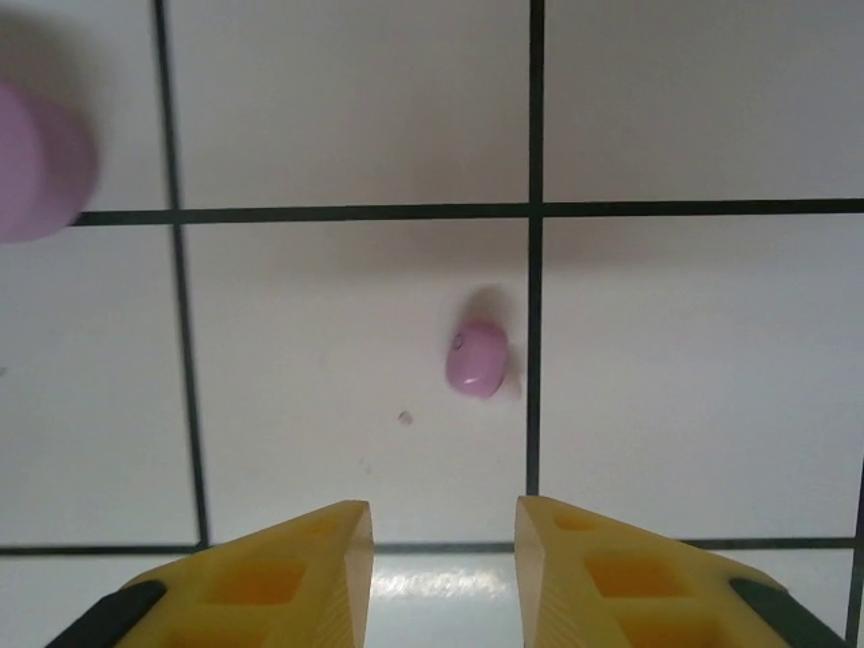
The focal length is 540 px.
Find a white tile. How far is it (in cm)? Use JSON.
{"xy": [704, 344], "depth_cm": 15.1}
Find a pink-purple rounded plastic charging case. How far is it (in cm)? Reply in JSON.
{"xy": [46, 147], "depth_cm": 12.6}
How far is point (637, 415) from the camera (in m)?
0.15
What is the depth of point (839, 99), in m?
0.14
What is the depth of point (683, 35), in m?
0.14
